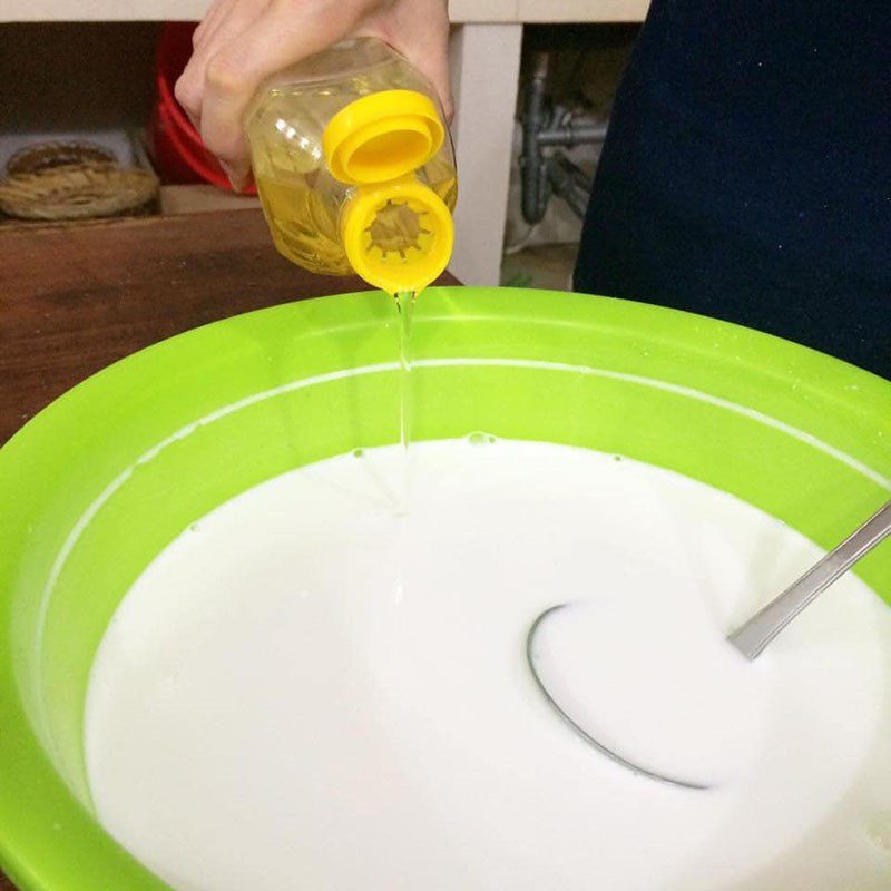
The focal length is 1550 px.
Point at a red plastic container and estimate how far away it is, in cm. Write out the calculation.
Location: (175, 123)
Endpoints: (166, 25), (188, 183)
Span in the image = √((188 − 166)² + (183 − 25)²) = 160 px
Real span ≈ 13.7 cm
Depth = focal length × real span ÷ span in the image = 1550 × 13.7 ÷ 160 = 132.7 cm
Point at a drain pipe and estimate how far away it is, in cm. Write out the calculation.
Location: (531, 146)
Endpoints: (531, 224), (538, 52)
Span in the image = √((538 − 531)² + (224 − 52)²) = 172 px
Real span ≈ 16.3 cm
Depth = focal length × real span ÷ span in the image = 1550 × 16.3 ÷ 172 = 146.9 cm
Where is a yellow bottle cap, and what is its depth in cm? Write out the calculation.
Location: (382, 137)
Endpoints: (325, 158), (439, 116)
Span in the image = √((439 − 325)² + (158 − 116)²) = 121 px
Real span ≈ 4.2 cm
Depth = focal length × real span ÷ span in the image = 1550 × 4.2 ÷ 121 = 53.8 cm
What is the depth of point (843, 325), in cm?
75.4
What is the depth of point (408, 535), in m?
0.672
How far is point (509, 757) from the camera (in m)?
0.569
